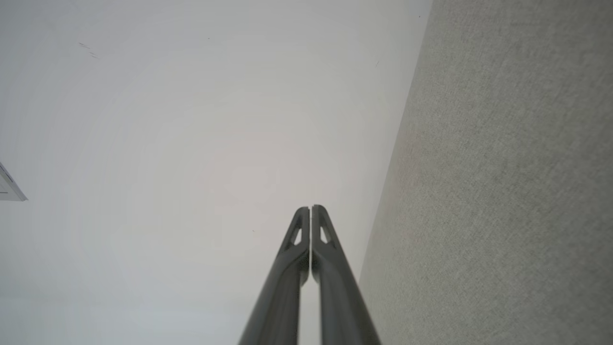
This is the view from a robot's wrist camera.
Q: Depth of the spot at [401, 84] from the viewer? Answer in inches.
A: It's roughly 21.4in from the lens.
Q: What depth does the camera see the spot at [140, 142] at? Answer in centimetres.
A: Approximately 55.4cm.
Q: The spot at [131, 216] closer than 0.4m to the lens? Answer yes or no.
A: No.
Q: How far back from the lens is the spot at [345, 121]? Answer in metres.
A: The spot at [345, 121] sits about 0.586m away.
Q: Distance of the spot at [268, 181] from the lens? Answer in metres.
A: 0.623m.
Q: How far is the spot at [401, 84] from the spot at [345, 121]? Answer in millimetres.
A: Looks like 149mm.
